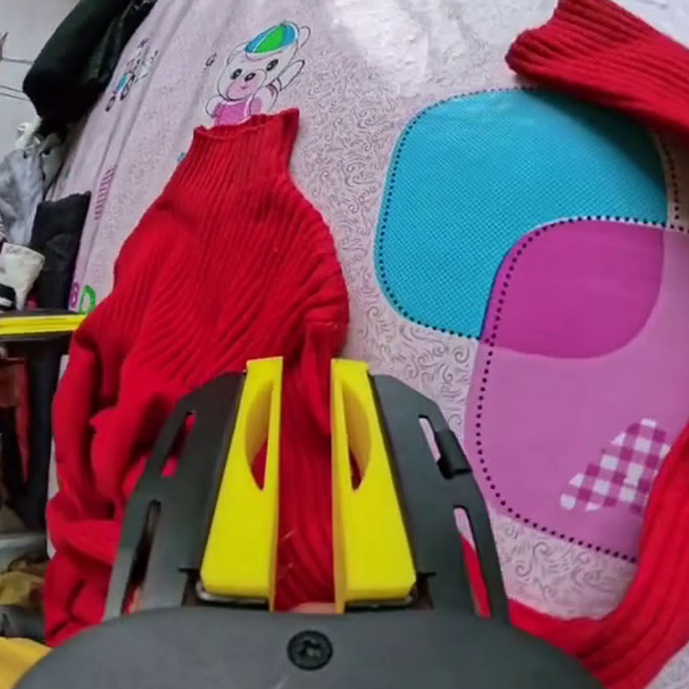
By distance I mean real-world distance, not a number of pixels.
Give an estimate of the distance between pixel [195, 347] and pixel [305, 265]. About 86 millimetres.
Give me the direct distance from pixel [622, 245] to pixel [155, 107]. About 445 millimetres.
Tell me how far into the scene pixel [506, 331] sits, measured from the camera. About 130 millimetres.
depth of pixel [444, 505] About 73 millimetres.
